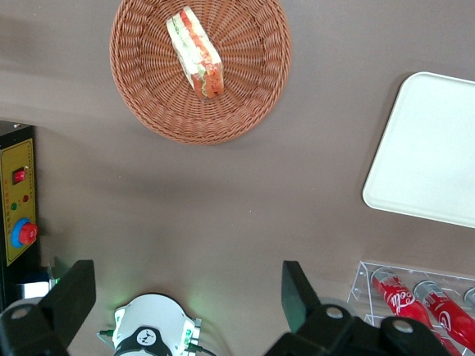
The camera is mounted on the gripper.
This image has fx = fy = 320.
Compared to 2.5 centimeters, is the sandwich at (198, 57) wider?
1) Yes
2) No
1) Yes

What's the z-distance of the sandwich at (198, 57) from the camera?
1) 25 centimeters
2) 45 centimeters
2) 45 centimeters

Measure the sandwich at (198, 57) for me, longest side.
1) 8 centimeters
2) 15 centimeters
2) 15 centimeters

